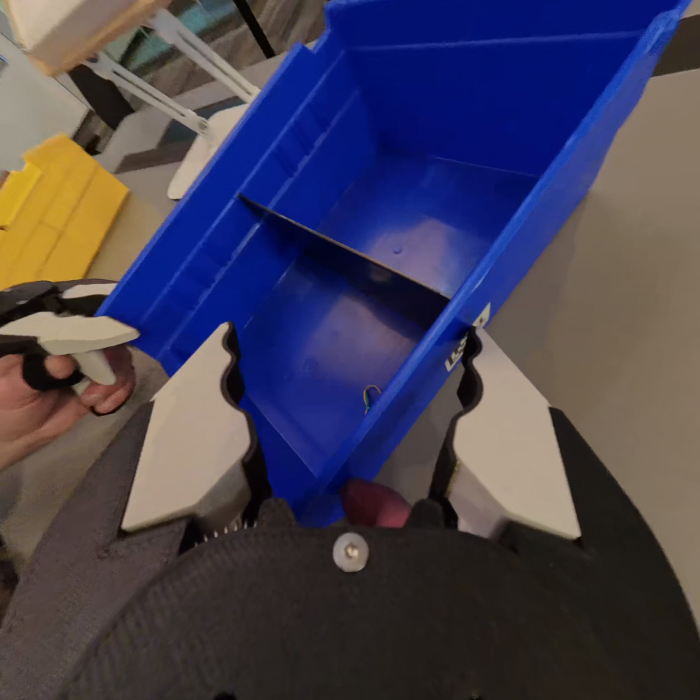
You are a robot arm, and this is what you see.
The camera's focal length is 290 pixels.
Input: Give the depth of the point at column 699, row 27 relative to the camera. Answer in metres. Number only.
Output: 0.19
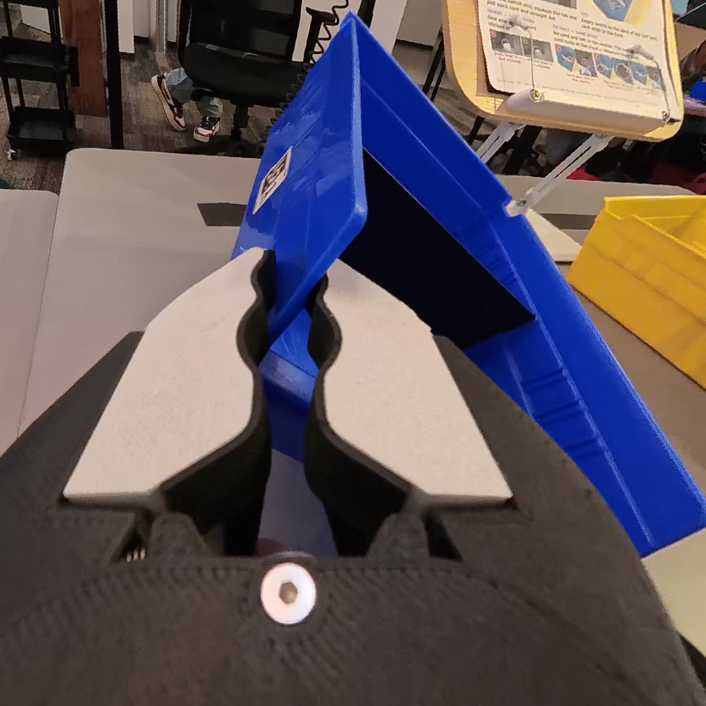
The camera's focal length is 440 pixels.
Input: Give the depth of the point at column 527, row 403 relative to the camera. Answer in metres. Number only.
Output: 0.28
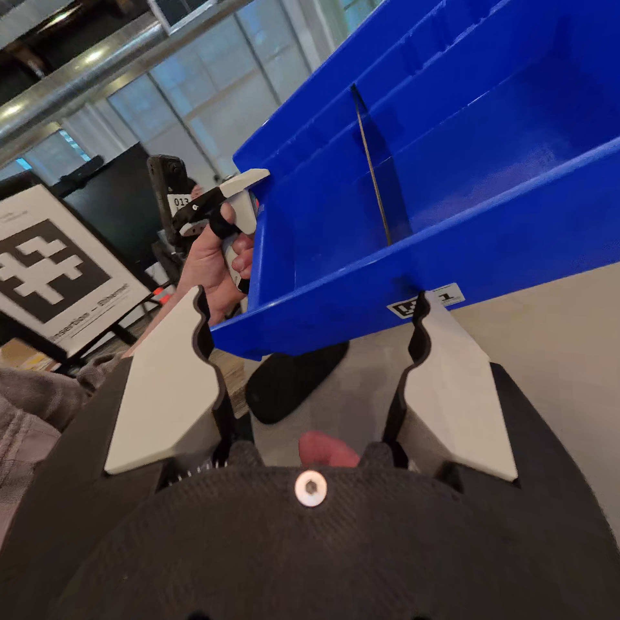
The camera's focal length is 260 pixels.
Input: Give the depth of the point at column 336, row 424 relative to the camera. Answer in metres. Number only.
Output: 0.31
